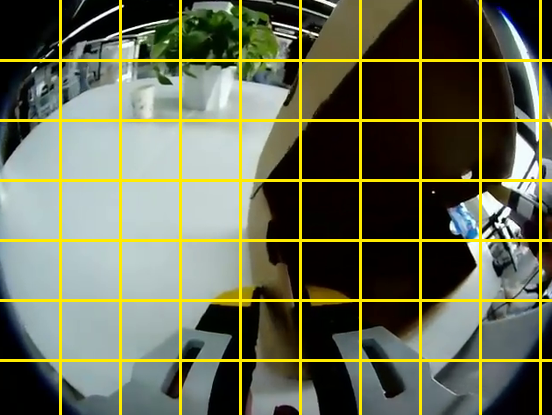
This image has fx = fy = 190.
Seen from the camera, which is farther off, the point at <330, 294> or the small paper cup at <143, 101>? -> The small paper cup at <143, 101>.
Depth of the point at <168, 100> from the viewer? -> Approximately 45.3 cm.
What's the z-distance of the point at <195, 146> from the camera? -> Approximately 30.4 cm.
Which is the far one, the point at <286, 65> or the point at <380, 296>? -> The point at <286, 65>.
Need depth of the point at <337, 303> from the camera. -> Approximately 8.0 cm.
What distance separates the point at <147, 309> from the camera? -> Approximately 12.0 cm.
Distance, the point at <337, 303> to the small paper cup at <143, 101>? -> Approximately 50.8 cm.
